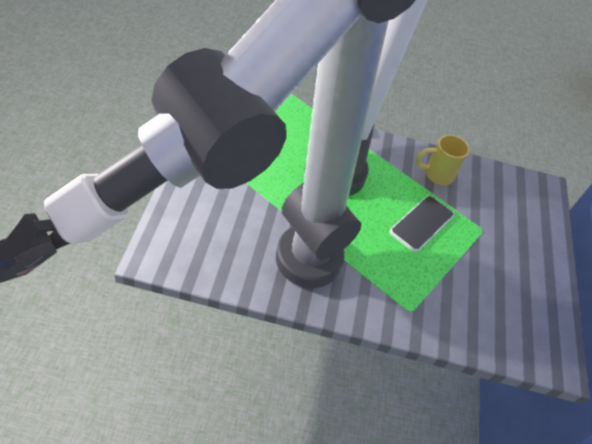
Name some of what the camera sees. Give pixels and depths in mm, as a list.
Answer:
- mug (443, 163): 1230 mm

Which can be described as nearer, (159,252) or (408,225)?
(159,252)

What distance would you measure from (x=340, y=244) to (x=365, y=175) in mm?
257

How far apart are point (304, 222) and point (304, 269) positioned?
0.384 feet

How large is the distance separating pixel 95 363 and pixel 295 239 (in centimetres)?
84.6

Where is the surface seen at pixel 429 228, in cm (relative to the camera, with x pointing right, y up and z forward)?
(26.6, -1.2, 118.5)

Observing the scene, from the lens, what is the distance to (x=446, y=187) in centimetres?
127.4

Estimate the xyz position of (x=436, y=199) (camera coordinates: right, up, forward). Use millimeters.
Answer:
(290, 47, 1235)

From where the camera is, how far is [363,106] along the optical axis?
2.458 ft

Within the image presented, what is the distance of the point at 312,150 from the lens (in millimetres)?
835

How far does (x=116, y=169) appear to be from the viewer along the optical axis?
1.933ft

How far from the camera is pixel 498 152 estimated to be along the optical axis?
2.346 meters

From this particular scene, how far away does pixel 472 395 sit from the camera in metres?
1.702

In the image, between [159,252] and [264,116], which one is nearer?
[264,116]

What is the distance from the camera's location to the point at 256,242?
1.112 meters

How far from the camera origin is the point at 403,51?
38.09 inches

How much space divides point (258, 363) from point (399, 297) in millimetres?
697

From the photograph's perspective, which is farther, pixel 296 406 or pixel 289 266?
pixel 296 406
